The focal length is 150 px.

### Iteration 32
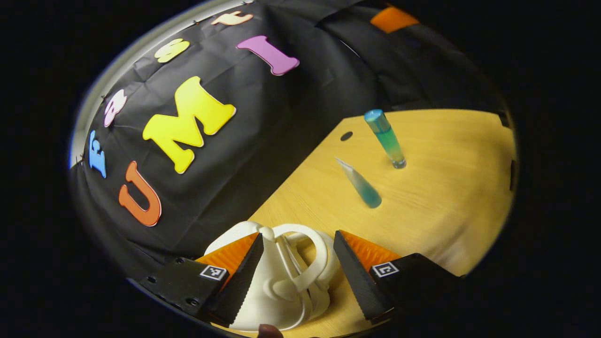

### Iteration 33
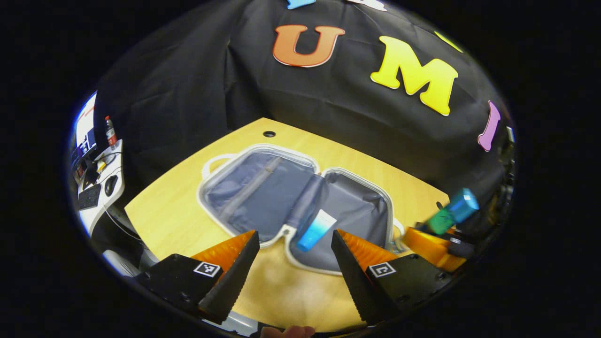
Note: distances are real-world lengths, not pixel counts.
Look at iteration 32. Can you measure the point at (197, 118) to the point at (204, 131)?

2.2 inches

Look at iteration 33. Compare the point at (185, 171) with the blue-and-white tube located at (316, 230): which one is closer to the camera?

The blue-and-white tube located at (316, 230)

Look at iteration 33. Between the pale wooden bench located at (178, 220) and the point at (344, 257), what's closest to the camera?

The point at (344, 257)

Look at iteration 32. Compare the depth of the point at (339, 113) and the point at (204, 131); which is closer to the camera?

The point at (204, 131)

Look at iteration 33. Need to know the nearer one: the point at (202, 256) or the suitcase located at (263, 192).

The point at (202, 256)

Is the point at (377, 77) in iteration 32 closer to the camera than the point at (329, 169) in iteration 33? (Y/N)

N

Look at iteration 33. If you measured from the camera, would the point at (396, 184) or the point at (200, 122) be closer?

The point at (396, 184)

